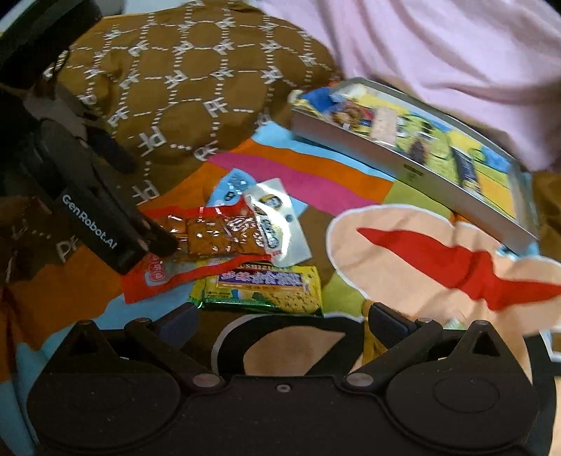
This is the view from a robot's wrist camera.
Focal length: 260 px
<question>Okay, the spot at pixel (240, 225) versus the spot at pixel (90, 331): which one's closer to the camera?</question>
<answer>the spot at pixel (90, 331)</answer>
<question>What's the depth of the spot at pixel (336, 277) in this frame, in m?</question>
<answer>0.237 meters</answer>
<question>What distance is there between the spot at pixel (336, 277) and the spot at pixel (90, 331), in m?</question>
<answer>0.204 meters</answer>
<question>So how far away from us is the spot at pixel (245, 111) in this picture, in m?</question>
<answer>0.314 meters</answer>
